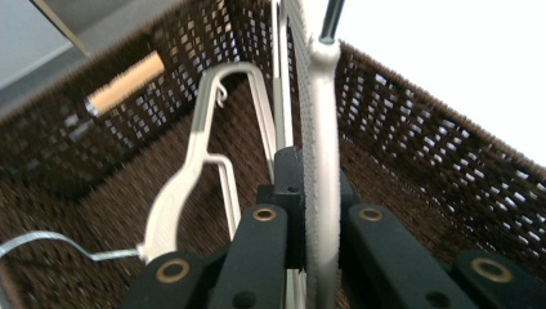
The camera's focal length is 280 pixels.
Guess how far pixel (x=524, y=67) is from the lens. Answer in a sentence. It's 0.336 meters away.
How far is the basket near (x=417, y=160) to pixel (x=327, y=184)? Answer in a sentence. It's about 0.206 meters.
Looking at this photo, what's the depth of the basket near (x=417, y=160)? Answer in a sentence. I'd say 0.238 meters.
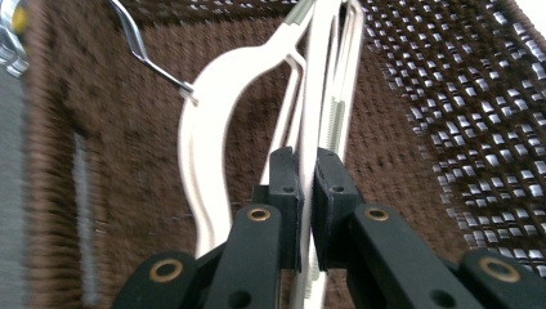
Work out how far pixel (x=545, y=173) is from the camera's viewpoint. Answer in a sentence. The depth is 0.178 meters.
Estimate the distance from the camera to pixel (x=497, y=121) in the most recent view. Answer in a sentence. It's about 0.199 meters away.
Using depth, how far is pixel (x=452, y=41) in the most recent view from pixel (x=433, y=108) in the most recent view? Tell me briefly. Approximately 0.057 meters.
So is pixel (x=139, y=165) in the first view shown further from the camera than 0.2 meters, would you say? yes
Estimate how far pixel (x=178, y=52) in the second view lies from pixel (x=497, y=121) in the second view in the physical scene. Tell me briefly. Best guess: 0.262 meters.
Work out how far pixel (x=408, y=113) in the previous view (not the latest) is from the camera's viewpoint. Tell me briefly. Looks like 0.207 meters.
